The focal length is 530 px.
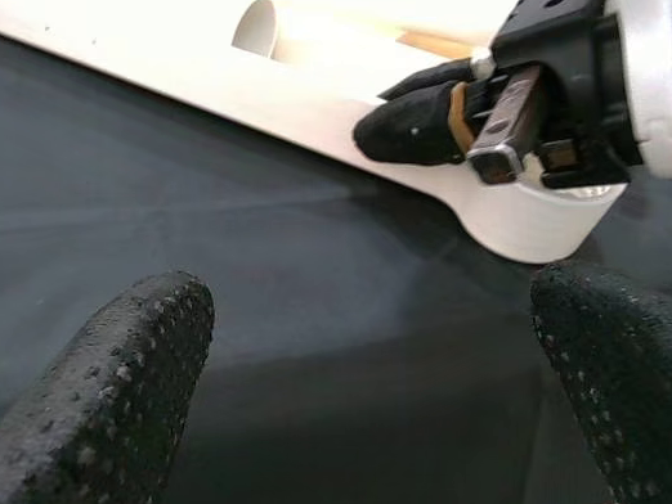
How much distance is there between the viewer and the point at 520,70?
0.524 ft

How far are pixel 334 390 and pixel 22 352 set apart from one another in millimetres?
99

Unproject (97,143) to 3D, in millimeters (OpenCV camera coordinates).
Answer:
(-108, -49, 235)

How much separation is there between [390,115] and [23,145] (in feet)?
0.519

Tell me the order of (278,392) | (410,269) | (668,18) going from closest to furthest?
(668,18) → (278,392) → (410,269)

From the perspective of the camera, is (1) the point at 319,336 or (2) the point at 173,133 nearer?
(1) the point at 319,336

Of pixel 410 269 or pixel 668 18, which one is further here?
pixel 410 269

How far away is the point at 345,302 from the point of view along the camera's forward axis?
0.197 meters

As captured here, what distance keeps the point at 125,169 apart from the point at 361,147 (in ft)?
0.337

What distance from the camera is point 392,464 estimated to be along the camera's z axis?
0.185 m

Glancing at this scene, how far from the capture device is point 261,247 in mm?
208

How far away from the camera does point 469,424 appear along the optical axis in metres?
0.191

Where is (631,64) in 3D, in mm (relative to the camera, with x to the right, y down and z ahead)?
(78, -49, 136)

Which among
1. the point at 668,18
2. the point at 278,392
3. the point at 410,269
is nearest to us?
the point at 668,18

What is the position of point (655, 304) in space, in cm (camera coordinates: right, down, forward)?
(4.5, 0.7, 7.3)

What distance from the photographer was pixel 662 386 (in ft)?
0.217

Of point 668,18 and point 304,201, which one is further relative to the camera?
point 304,201

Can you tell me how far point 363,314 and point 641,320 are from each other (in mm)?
128

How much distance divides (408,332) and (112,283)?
10.8 centimetres

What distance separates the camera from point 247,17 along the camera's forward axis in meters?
0.273

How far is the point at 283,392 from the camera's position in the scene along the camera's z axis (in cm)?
17.2

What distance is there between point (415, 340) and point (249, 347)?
0.198ft

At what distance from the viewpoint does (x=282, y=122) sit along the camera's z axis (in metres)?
0.236
